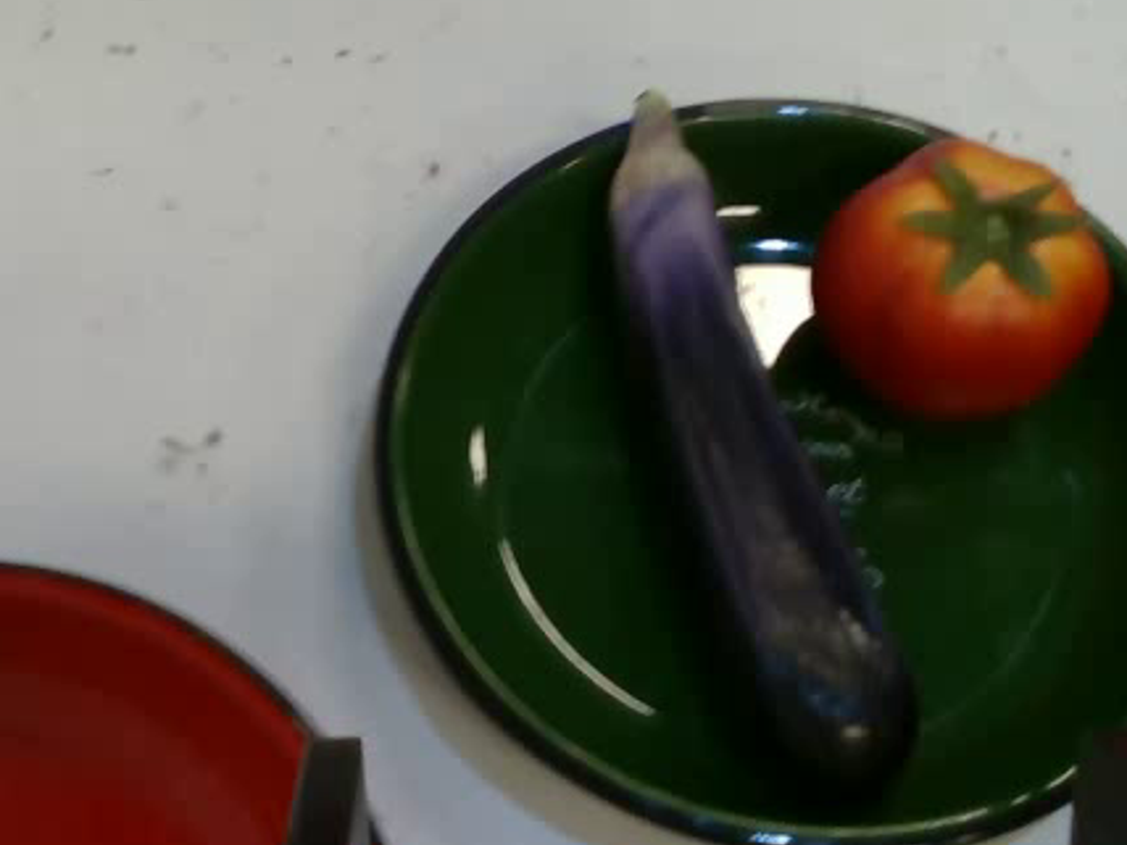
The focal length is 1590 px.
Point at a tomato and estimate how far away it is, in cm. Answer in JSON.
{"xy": [962, 272], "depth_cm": 41.1}
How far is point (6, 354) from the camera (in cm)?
47.7
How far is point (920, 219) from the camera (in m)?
0.418
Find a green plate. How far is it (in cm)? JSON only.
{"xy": [1051, 585], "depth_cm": 43.6}
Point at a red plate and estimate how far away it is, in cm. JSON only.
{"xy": [22, 743], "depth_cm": 41.6}
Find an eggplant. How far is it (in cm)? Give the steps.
Location: (751, 467)
Edges: (667, 478), (792, 428)
Size in pixels = √((792 - 667)² + (478 - 428)²) = 135 px
True size ≈ 3.4 cm
Depth = focal length × true size / size in pixels = 1590 × 3.4 / 135 = 40.0 cm
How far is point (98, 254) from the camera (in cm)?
49.2
